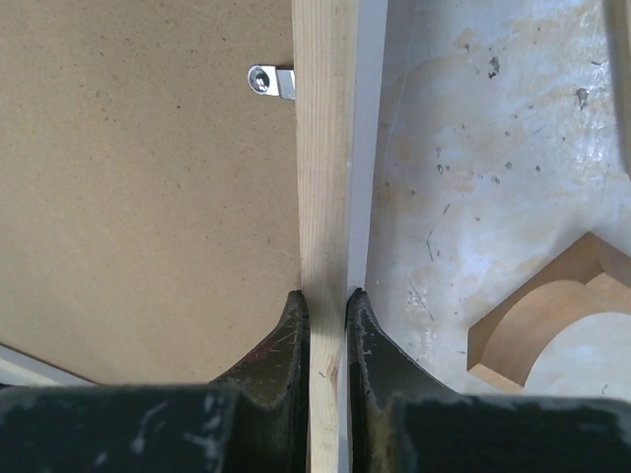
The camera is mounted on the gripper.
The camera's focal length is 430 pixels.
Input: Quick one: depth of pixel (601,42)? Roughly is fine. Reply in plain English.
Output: It's 122 millimeters away.
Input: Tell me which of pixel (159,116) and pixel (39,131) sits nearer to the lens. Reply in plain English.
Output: Pixel (159,116), I think.
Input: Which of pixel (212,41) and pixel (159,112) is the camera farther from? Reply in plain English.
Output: Pixel (159,112) is more distant.
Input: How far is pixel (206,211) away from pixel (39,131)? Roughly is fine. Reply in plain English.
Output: roughly 94 millimeters
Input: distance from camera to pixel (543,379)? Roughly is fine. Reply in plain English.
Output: 207 millimeters from the camera.
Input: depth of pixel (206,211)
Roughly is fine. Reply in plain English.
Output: The camera is 210 millimeters from pixel (206,211).
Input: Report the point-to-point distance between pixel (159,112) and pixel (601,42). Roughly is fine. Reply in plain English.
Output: The distance is about 167 millimeters.
